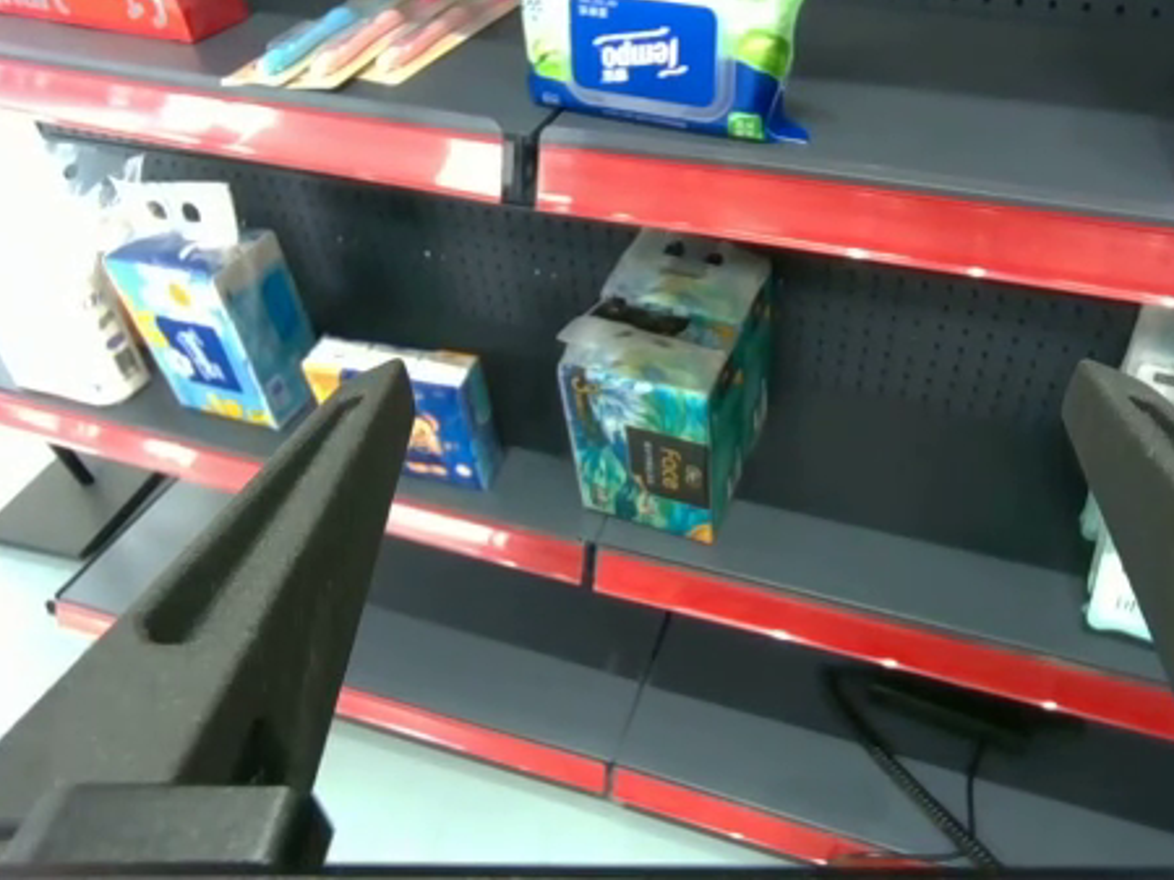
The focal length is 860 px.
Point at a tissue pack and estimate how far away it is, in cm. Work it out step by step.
Position in the image: (207, 296)
Edges: (183, 239), (276, 425)
Apparent size = sqrt((276 - 183)^2 + (425 - 239)^2) = 208 px
Physical size ≈ 18.6 cm
Distance from the camera = focal length * physical size / apparent size = 860 * 18.6 / 208 = 76.9 cm
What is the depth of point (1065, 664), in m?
0.68
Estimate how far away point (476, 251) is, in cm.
92.8
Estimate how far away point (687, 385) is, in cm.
64.7
